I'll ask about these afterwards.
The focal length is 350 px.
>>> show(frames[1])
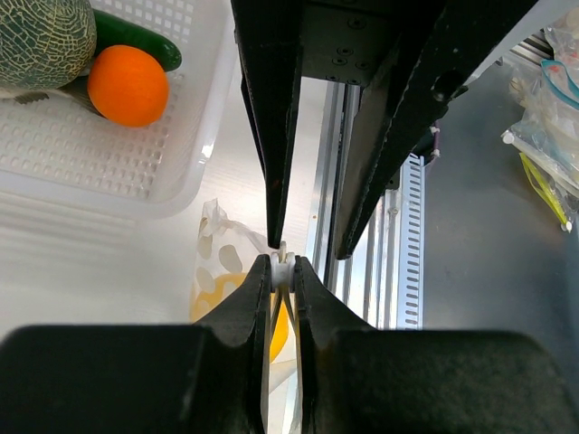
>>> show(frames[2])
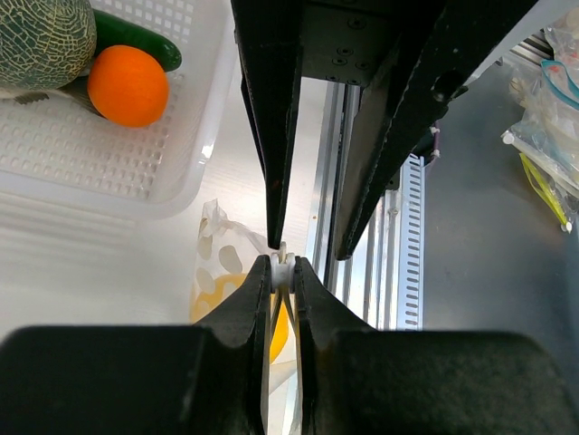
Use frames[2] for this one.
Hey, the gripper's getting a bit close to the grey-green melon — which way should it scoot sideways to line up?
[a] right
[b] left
[b]
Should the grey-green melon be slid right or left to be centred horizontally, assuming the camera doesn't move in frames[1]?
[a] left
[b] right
[b]
